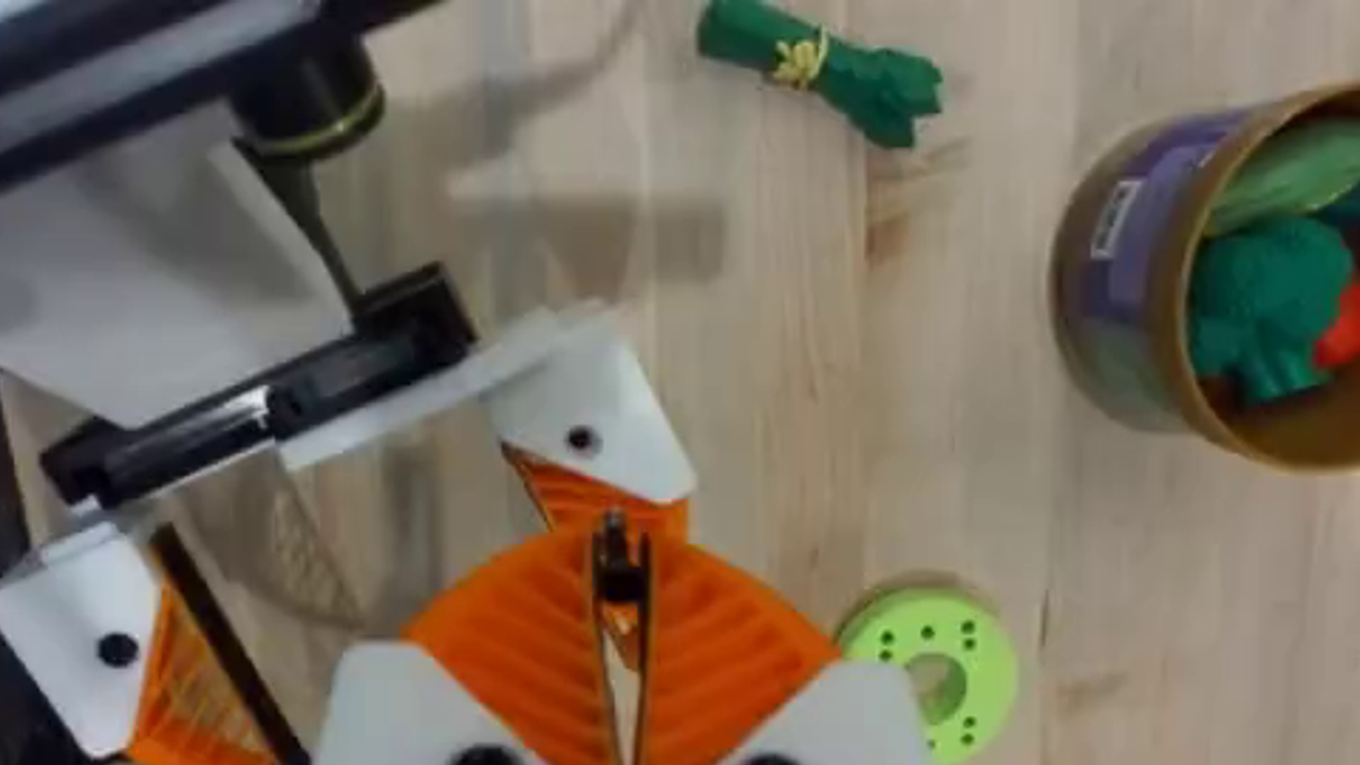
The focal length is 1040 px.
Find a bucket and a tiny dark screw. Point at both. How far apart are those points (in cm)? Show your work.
Bucket: pixel (1131, 230), depth ~ 39.0 cm
Tiny dark screw: pixel (117, 650), depth ~ 27.1 cm
Difference in the image plane ~ 35.5 cm
Depth difference = 39.0 - 27.1 = 11.9 cm
Total distance = sqrt(difference in the image plane**2 + depth difference**2) = sqrt(35.5**2 + 11.9**2) = 37.4 cm
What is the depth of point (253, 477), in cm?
43.4
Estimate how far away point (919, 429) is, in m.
0.464
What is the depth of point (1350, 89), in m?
0.351
